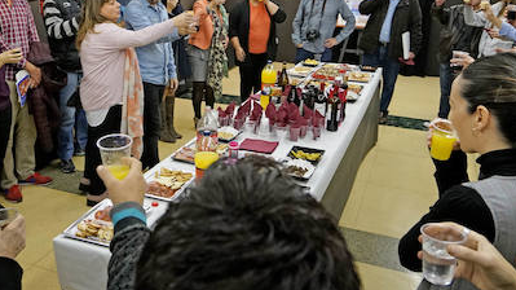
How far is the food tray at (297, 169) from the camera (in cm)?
273.0
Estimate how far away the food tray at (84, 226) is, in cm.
217.8
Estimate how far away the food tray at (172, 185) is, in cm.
261.6
